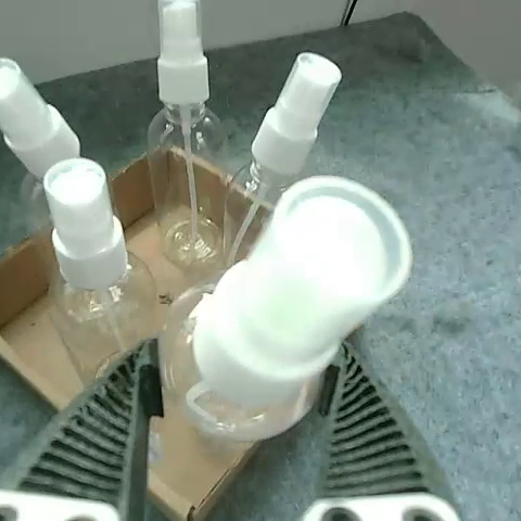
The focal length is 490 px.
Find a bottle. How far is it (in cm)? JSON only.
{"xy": [282, 143], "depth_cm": 19.4}
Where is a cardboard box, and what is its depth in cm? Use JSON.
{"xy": [2, 303], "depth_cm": 26.0}
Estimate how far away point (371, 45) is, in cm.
46.5
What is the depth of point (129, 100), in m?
0.396
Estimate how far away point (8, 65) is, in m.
0.164
